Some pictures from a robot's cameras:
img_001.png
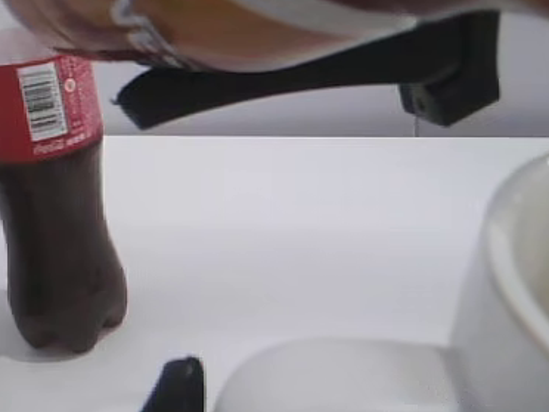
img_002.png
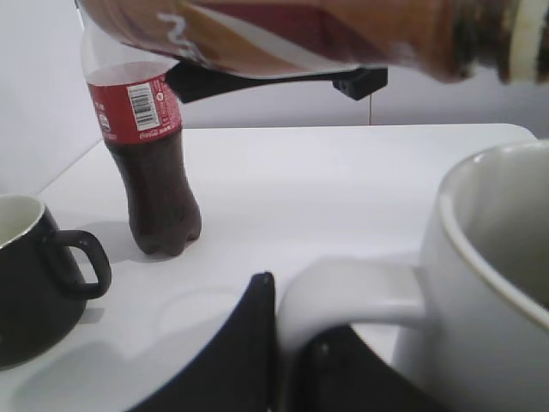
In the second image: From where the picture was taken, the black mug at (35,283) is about 28cm away.
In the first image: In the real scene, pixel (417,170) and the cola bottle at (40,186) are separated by 31cm, point to point.
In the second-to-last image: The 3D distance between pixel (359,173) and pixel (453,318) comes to 18cm.
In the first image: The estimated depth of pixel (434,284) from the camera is 42cm.
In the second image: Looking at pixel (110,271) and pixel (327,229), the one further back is pixel (327,229).
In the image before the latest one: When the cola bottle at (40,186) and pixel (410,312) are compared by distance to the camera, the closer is the cola bottle at (40,186).
